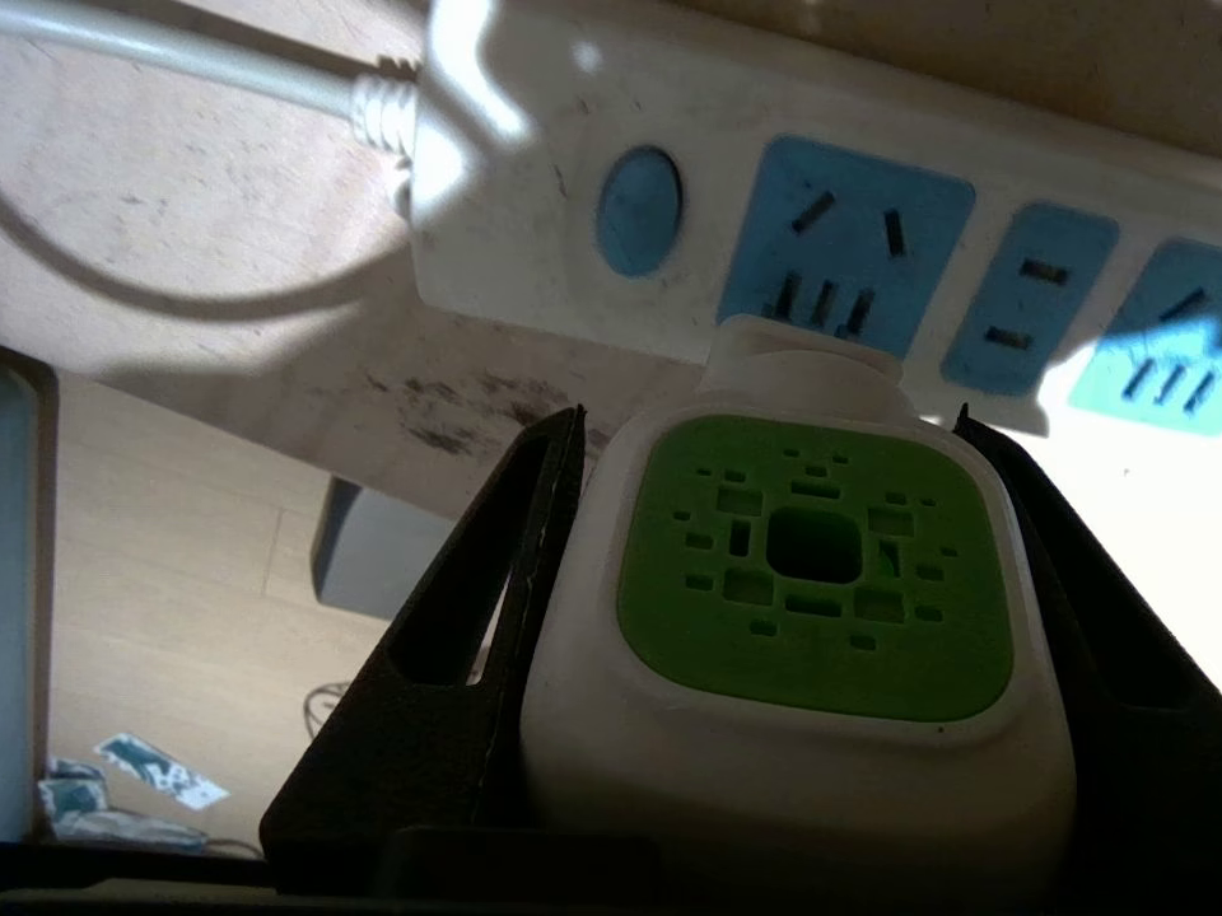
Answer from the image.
Any idea how wide the round blue switch is (mm)? Leave out the unit.
13

The round blue switch length (mm)? Leave out the unit.
21

Let me know the depth of the round blue switch. (in mm) Leave out the unit.
131

